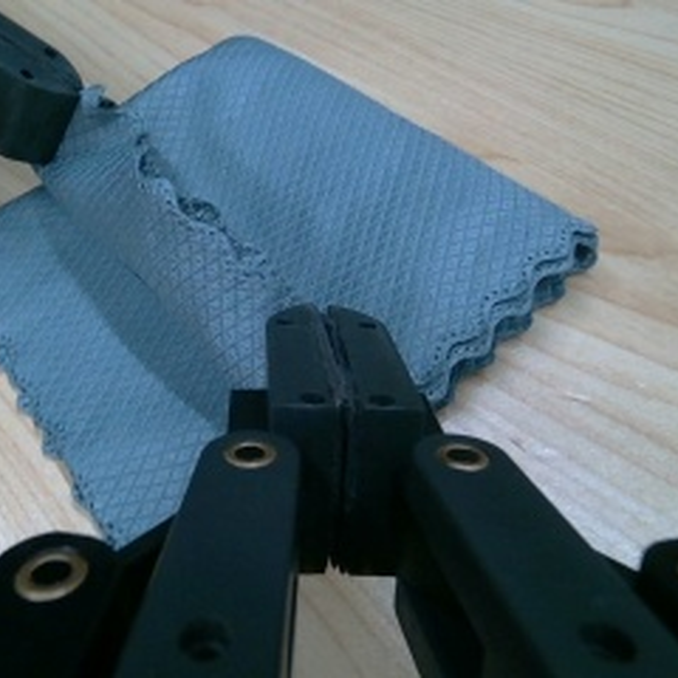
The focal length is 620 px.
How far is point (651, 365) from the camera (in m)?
0.13
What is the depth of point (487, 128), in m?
0.18
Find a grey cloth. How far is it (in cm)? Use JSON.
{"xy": [244, 196], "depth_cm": 14.6}
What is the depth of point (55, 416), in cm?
12.7
